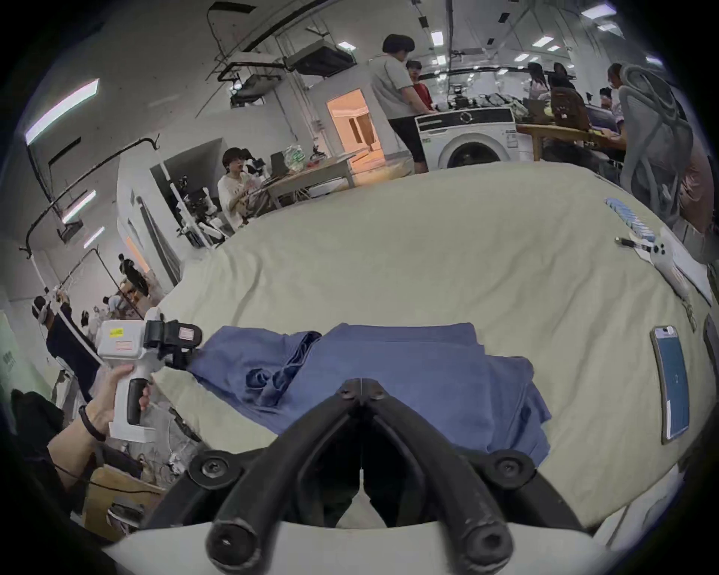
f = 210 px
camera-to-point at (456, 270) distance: 29.7 centimeters
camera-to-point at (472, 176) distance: 65.4 centimeters
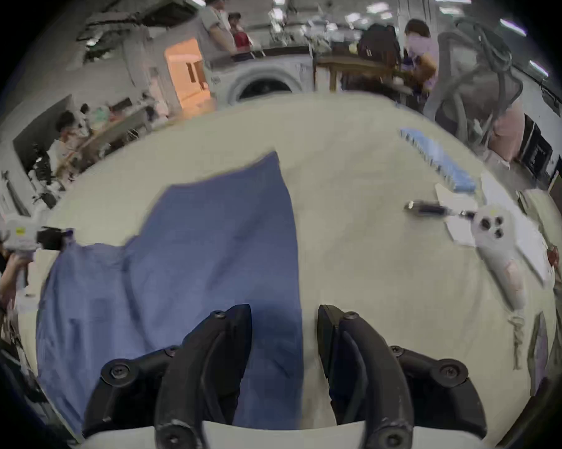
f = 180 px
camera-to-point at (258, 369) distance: 9.6 centimeters
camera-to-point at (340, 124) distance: 32.0 centimeters
